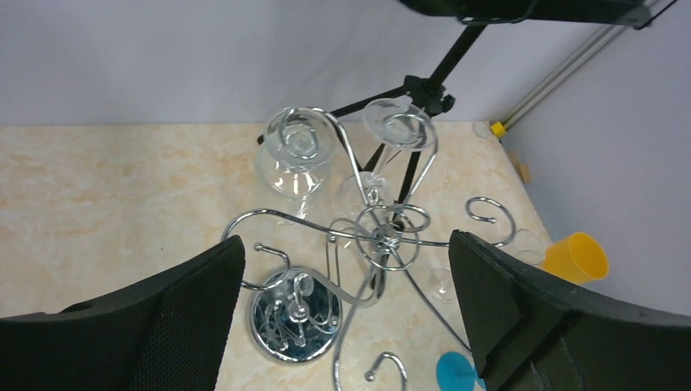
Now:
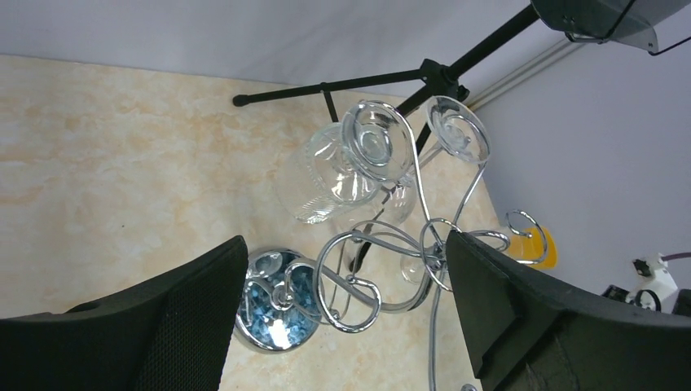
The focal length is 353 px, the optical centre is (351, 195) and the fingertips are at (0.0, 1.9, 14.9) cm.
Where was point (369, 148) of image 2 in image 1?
[297, 145]
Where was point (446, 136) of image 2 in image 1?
[388, 133]
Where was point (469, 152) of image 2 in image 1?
[413, 142]
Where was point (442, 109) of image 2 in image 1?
[383, 109]
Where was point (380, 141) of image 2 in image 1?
[306, 137]
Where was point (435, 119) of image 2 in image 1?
[376, 118]
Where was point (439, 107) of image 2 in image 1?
[382, 108]
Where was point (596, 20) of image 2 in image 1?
[501, 3]
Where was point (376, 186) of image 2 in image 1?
[320, 181]
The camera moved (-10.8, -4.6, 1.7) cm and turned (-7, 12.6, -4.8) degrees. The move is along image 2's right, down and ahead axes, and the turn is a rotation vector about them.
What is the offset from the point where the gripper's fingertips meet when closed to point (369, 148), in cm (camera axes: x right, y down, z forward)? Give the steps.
In image 1: (297, 145)
Lens distortion: small
Without the rotation = (297, 145) rotated by (7, -12.6, 4.8) degrees = (218, 87)
Parallax in x = 218 − 369 = -151 px
Pixels from centre = 218 − 351 = -133 px
Depth = (focal length × move right − pixels from centre × move ahead) ÷ parallax = (353 × (-10.8) − (-133) × 1.7) ÷ (-151) = (-3812.4 − (-226.1)) ÷ (-151) = -3586.3 ÷ (-151) = 23.8 cm
Right of the camera = (x − centre x) × depth ÷ focal length = (369 − 351) × 23.8 ÷ 353 = 1.2 cm
Down from the camera = (y − centre y) × depth ÷ focal length = (148 − 195) × 23.8 ÷ 353 = -3.2 cm
From the fingertips = (right, down, depth) − fingertips = (1.2, -3.2, 23.8) − (0.0, 1.9, 14.9) = (1.2, -5.1, 8.9) cm
Between the fingers? no
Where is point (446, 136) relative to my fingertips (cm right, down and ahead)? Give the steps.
In image 1: (388, 133)
Lens distortion: small
Without the rotation = (388, 133) rotated by (7, -12.6, 4.8) degrees = (317, 87)
Parallax in x = 317 − 446 = -129 px
Pixels from centre = 317 − 351 = -34 px
Depth = (focal length × move right − pixels from centre × move ahead) ÷ parallax = (353 × (-10.8) − (-34) × 1.7) ÷ (-129) = (-3812.4 − (-57.8)) ÷ (-129) = -3754.6 ÷ (-129) = 29.1 cm
Right of the camera = (x − centre x) × depth ÷ focal length = (446 − 351) × 29.1 ÷ 353 = 7.8 cm
Down from the camera = (y − centre y) × depth ÷ focal length = (136 − 195) × 29.1 ÷ 353 = -4.9 cm
From the fingertips = (right, down, depth) − fingertips = (7.8, -4.9, 29.1) − (0.0, 1.9, 14.9) = (7.8, -6.8, 14.2) cm
Between the fingers? no
